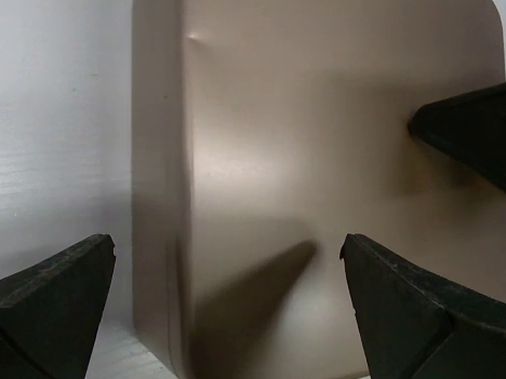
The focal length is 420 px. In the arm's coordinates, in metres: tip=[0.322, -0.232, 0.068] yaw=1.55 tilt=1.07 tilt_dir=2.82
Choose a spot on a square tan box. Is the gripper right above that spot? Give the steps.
Square tan box: pixel (290, 49)
Where the gripper would land: (227, 242)
Offset right in the image: about 0.021 m
Offset up in the image: about 0.070 m
Image right, in the arm's axes = (cos(yaw), sin(yaw)) = (cos(1.55), sin(1.55)) = (0.021, 1.000)
Image up, in the arm's axes = (-sin(yaw), cos(yaw)) = (-1.000, 0.021)
Move = offset right * image right + offset up * image up = 0.021 * (0.021, 1.000) + 0.070 * (-1.000, 0.021) = (-0.070, 0.022) m
Goal = tip + move = (0.322, -0.232) + (-0.070, 0.022) = (0.252, -0.210) m
Length of the move = sqrt((-0.070)^2 + 0.022^2) = 0.073 m
Lined up (within 0.02 m)? 0.073 >= 0.02, so no
